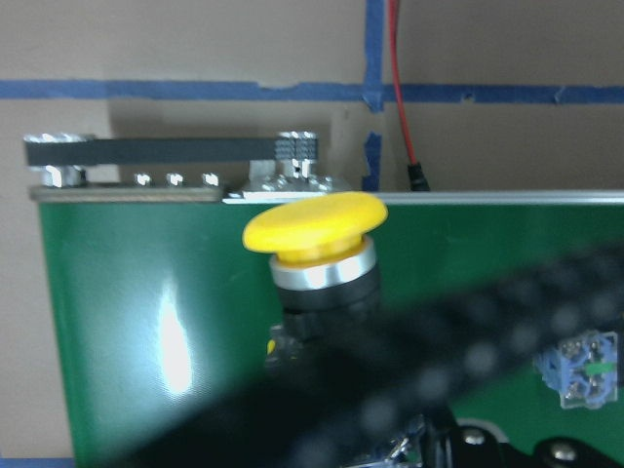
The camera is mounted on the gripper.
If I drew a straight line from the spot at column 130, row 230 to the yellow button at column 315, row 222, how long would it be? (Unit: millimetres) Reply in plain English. Approximately 91 millimeters.
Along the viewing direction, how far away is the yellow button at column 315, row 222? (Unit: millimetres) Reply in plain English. About 141 millimeters.
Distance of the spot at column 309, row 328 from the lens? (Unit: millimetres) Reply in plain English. The camera is 141 millimeters from the spot at column 309, row 328.
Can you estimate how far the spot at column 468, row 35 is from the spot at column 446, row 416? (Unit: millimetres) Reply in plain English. It comes to 203 millimeters.
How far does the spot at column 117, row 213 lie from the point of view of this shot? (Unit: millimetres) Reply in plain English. I'd say 187 millimeters.
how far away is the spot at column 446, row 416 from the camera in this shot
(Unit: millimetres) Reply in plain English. That's 125 millimeters.
